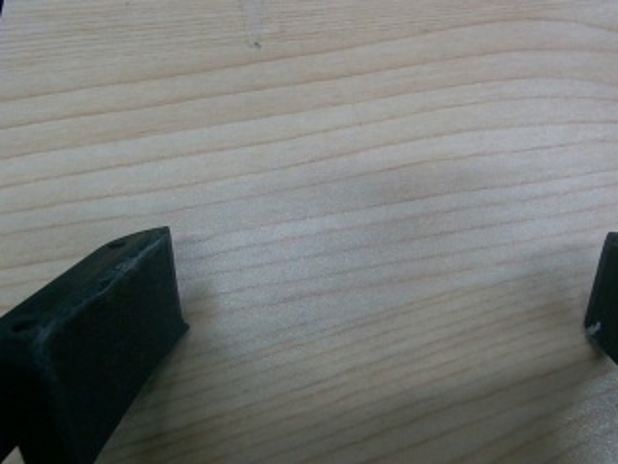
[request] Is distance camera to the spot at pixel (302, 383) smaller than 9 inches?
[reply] Yep
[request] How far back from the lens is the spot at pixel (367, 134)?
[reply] Estimated at 147 millimetres.
